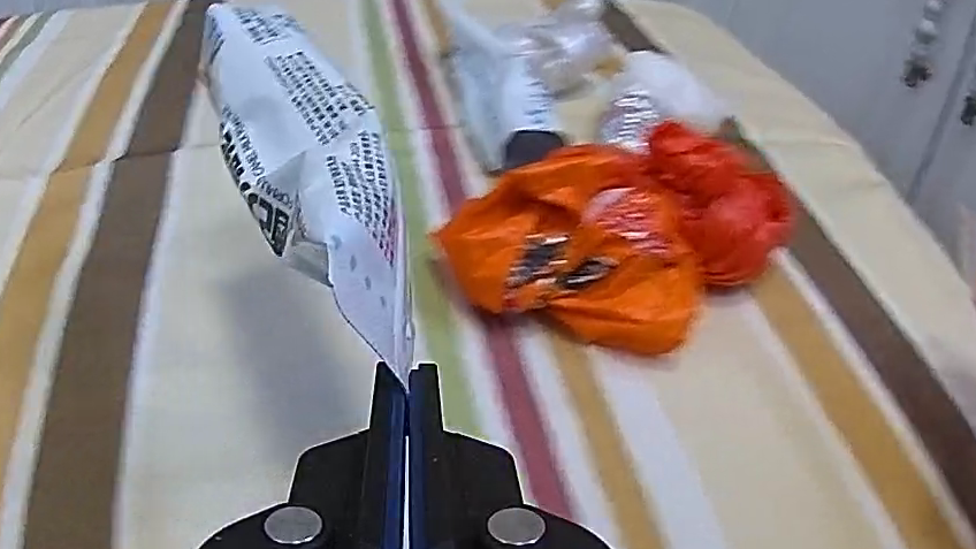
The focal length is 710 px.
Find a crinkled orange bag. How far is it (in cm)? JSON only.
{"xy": [576, 234], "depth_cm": 22.8}
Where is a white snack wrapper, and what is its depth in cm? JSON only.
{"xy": [300, 140], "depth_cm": 13.8}
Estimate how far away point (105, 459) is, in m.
0.19
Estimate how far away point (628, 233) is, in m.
0.22
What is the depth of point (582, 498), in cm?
18.3
